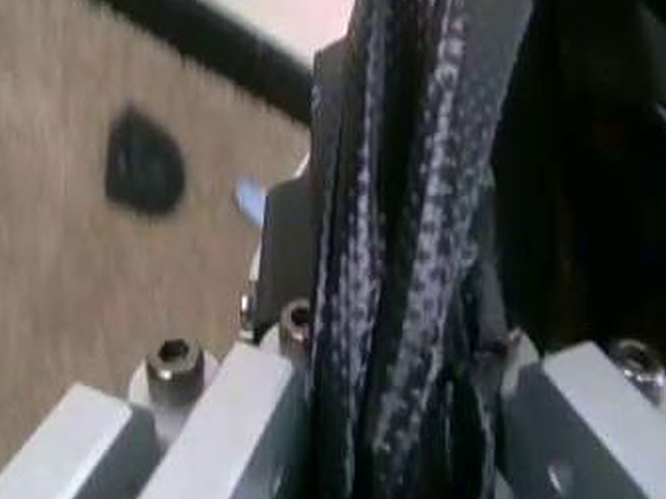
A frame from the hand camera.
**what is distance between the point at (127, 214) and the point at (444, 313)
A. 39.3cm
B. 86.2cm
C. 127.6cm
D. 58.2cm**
A.

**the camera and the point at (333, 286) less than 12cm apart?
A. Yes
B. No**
A.

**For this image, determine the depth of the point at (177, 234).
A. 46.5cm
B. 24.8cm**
A.

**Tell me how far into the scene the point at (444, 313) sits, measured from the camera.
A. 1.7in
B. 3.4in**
B.

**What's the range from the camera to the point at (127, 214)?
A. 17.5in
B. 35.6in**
A.

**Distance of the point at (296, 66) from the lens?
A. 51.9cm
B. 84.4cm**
A.

